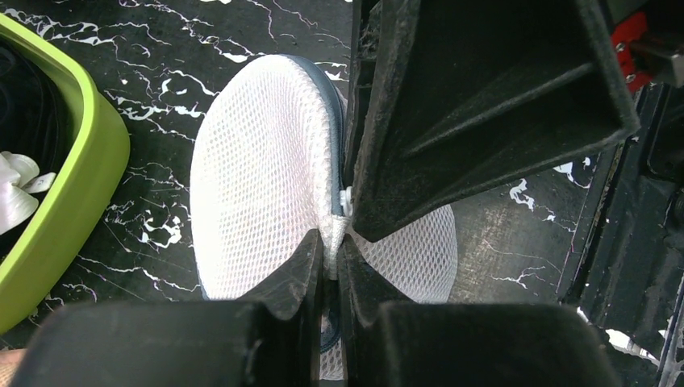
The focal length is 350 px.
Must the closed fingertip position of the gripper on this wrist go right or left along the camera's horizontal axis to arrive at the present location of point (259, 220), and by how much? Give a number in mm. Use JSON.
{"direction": "left", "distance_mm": 40}

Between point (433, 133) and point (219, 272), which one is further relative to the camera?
point (219, 272)

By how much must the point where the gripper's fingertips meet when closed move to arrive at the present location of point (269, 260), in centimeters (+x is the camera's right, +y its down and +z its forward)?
(-3.2, 1.4, 3.0)

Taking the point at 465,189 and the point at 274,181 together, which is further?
the point at 274,181

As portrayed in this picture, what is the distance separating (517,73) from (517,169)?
1.02 inches

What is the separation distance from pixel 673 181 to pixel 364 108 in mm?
299

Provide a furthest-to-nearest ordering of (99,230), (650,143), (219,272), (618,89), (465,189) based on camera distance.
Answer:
(99,230) → (650,143) → (219,272) → (465,189) → (618,89)

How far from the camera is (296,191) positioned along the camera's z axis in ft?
0.542

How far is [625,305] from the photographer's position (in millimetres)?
260

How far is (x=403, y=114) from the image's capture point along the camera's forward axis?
86mm

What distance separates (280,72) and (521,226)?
0.225 m

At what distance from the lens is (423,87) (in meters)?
0.082

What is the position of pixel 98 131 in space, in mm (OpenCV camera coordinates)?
(-187, -51, 272)

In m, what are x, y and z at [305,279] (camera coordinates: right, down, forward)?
(-0.008, 0.022, 0.092)

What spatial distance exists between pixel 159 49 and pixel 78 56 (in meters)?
0.095

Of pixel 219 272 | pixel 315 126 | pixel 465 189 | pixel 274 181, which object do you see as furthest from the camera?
pixel 219 272

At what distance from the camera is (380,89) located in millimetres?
81

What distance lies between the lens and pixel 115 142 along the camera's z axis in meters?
0.303

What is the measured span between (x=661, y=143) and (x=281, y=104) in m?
0.308

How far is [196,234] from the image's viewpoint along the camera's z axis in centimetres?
22.3

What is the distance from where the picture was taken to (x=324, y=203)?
0.429 feet

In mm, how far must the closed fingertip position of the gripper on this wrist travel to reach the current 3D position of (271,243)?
44

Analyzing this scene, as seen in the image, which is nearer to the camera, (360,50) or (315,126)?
(360,50)

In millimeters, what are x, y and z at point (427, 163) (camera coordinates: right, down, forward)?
(26, -9, 98)

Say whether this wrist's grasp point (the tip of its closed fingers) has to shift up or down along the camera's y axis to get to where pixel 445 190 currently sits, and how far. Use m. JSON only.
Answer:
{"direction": "up", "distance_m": 0.021}

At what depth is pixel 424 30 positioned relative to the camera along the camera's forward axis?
0.240ft

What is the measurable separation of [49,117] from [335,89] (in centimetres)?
31.2
